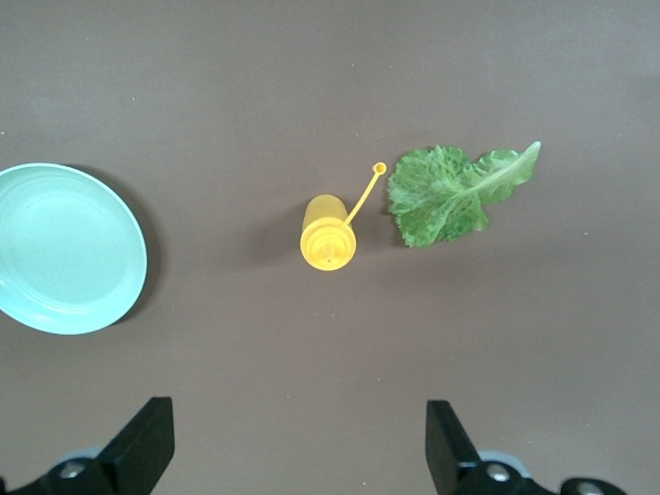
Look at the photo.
- How far is the spot at x=51, y=386 from me, looking through this camera?
A) 180 mm
B) 315 mm
C) 551 mm
D) 962 mm
- C
- Estimate how far from the lens the spot at x=206, y=208 is.
A) 4278 mm
B) 2087 mm
C) 497 mm
D) 1018 mm
- C
- I want to know how far the spot at x=638, y=182 is from the spot at x=518, y=97.
A) 184 mm
B) 113 mm
- A
